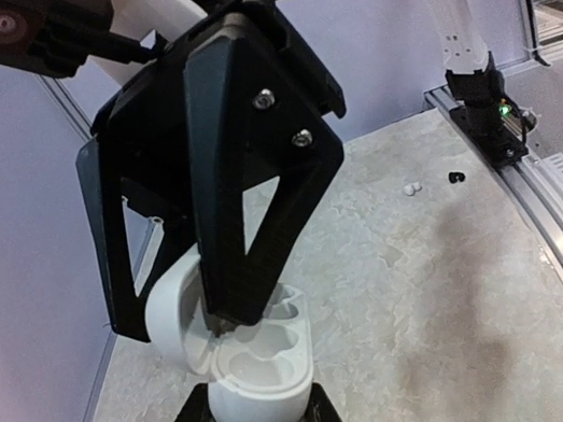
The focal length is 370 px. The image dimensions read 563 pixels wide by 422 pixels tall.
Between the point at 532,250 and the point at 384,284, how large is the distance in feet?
0.66

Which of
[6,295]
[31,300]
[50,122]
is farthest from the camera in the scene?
[50,122]

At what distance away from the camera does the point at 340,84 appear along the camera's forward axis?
2.444 ft

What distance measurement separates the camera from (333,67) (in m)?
0.72

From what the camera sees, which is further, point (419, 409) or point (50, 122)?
point (50, 122)

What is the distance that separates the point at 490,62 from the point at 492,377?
43.5 cm

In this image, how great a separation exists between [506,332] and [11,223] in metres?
0.75

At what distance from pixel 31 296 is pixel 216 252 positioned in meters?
0.60

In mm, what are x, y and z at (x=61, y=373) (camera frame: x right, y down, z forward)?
(-373, 281, 507)

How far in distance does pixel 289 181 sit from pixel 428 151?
21.93 inches

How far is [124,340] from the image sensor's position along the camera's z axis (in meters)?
0.60

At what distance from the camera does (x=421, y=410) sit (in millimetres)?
321

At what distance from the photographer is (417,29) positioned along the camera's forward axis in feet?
2.18

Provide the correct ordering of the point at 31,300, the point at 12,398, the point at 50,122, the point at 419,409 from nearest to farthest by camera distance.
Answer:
the point at 419,409 → the point at 12,398 → the point at 31,300 → the point at 50,122

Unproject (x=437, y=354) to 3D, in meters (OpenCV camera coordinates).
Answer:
(0.173, 0.157, 0.358)

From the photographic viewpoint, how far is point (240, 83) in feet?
0.31

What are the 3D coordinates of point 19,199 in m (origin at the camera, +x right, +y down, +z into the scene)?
(-0.477, -0.021, 0.551)

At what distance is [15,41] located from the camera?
0.08 metres

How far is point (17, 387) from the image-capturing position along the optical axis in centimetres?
41.7

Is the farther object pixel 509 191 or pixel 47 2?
pixel 509 191

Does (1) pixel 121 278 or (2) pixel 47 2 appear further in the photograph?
(1) pixel 121 278

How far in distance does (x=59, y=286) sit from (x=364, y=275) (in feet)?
1.74

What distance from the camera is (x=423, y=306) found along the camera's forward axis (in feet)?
1.35
